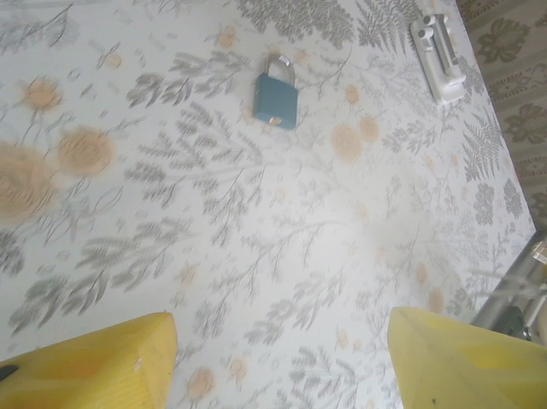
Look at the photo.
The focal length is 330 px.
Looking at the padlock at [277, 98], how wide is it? My estimate is 0.037 meters.
